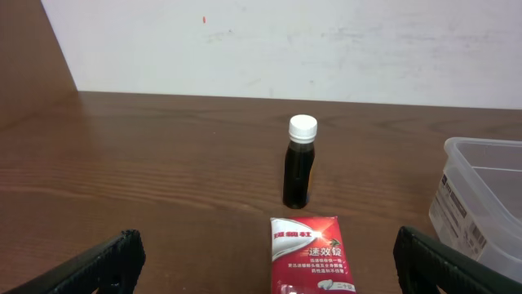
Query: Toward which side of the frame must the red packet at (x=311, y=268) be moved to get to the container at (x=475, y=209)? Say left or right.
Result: right
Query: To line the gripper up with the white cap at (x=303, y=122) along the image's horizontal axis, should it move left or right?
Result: right
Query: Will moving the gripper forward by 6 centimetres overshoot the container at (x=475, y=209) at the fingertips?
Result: no
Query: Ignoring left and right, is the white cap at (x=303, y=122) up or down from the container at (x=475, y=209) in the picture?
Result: up
